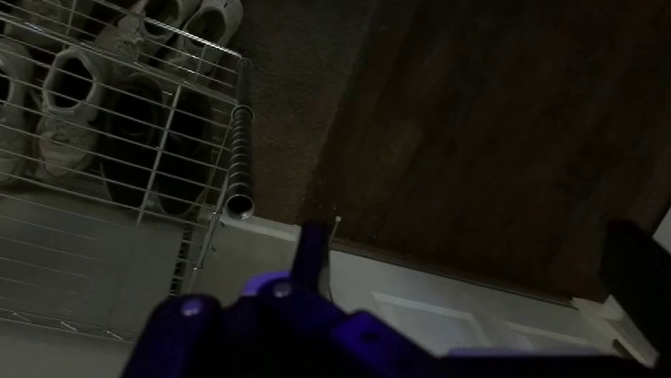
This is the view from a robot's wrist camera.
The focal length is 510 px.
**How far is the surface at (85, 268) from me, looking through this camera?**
0.97 m

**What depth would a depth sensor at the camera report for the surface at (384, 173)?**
1.49 m

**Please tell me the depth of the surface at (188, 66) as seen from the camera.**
1.04 m

